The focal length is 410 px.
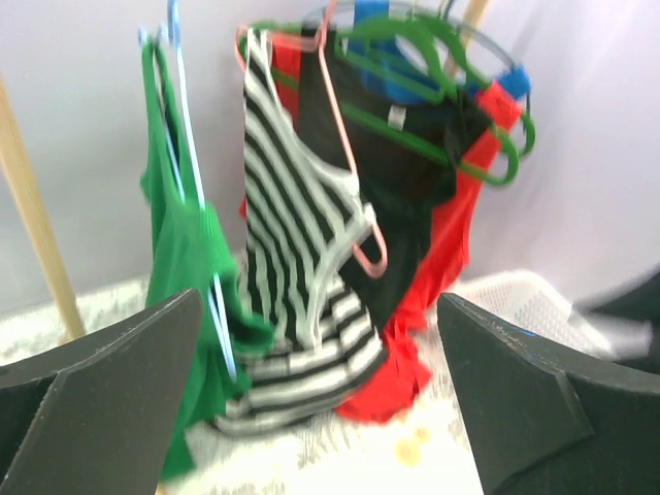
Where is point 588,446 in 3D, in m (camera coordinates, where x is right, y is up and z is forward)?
(0.044, -0.032, 0.065)

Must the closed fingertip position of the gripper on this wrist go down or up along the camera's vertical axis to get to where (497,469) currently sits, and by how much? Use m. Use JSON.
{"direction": "down", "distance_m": 0.036}

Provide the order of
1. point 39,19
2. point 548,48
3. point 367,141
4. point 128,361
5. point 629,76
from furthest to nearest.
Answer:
point 548,48 → point 629,76 → point 367,141 → point 39,19 → point 128,361

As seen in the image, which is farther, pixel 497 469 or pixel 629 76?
pixel 629 76

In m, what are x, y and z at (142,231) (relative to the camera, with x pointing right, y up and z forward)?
(-0.298, 0.033, 0.671)

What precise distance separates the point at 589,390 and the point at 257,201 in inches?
20.28

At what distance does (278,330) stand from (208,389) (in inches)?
5.22

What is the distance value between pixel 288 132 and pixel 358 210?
0.451ft

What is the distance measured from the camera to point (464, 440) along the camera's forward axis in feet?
2.035

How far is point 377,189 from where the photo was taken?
56.6 centimetres

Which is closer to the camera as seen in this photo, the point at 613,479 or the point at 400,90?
the point at 613,479

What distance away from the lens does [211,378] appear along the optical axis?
53.7cm

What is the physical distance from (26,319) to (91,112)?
1.087ft

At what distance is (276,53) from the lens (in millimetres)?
539

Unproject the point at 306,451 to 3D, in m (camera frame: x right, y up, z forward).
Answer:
(-0.021, -0.277, 0.557)

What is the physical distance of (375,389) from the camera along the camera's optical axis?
0.595m

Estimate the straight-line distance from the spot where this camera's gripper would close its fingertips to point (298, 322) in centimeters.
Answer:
33.3

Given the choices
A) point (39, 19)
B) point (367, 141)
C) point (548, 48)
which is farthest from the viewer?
point (548, 48)

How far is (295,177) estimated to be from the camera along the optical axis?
1.499 ft

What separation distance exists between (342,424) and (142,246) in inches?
17.30

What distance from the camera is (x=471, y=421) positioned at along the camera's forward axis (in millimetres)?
115

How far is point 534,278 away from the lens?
2.582ft

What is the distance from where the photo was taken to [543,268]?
30.64 inches

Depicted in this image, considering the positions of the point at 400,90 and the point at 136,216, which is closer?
the point at 400,90

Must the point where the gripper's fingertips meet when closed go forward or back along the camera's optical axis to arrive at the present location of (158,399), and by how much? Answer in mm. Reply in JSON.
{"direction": "back", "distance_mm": 37}

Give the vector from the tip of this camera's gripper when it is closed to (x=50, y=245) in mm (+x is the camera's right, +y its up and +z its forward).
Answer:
(-204, 22, 152)

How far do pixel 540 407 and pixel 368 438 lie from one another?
566 millimetres
